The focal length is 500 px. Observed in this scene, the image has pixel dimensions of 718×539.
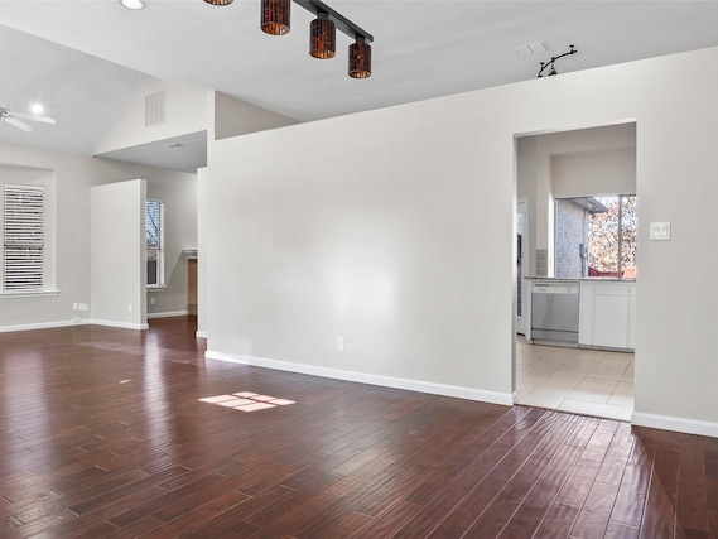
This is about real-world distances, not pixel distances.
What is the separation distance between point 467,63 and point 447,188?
158 centimetres

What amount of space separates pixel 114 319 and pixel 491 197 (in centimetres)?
723

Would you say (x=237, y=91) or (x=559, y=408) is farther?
(x=237, y=91)

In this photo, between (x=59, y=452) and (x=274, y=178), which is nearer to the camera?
(x=59, y=452)

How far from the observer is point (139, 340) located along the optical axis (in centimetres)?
709

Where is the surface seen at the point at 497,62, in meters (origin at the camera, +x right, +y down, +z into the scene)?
(1.33, -1.99, 4.79)

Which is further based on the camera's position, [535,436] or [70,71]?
[70,71]

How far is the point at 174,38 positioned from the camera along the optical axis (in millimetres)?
4350

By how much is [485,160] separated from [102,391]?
370 centimetres

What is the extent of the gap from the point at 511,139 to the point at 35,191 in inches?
314

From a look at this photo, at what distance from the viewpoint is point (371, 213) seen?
447 cm

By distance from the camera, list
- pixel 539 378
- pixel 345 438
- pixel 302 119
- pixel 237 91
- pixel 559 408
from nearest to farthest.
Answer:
pixel 345 438 < pixel 559 408 < pixel 539 378 < pixel 237 91 < pixel 302 119

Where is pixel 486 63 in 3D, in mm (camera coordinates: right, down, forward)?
(1234, -1990, 4821)

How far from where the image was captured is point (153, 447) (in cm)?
297

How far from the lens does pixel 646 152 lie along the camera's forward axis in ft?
10.8

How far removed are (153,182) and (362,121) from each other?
21.6 ft

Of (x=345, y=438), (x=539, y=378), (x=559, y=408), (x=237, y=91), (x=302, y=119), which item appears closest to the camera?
(x=345, y=438)

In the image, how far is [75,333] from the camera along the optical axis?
7688 millimetres

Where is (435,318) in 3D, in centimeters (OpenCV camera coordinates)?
(64, 41, 413)

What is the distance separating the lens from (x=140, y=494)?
7.77 feet

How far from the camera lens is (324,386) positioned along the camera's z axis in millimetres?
4394

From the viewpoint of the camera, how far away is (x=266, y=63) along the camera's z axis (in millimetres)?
4918

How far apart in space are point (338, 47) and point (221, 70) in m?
1.35
